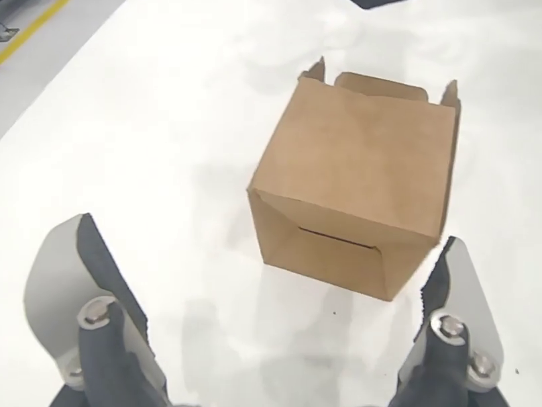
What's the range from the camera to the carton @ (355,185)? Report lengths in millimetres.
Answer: Roughly 134 mm.
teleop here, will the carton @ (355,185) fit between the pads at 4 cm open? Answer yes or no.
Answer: No.
